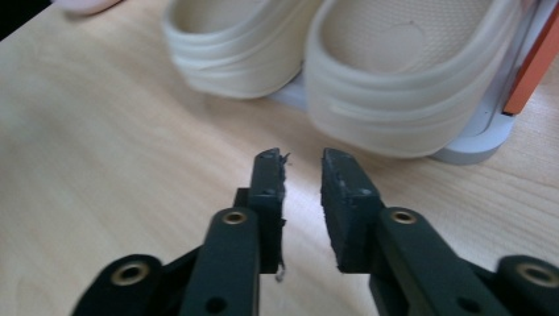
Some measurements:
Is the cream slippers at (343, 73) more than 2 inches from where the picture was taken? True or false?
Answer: true
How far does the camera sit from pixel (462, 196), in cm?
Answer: 14.3
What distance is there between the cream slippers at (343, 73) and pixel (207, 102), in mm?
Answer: 132
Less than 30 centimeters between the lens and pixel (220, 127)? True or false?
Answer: true
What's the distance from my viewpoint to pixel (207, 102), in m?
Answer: 0.219
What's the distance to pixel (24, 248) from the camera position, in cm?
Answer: 19.1
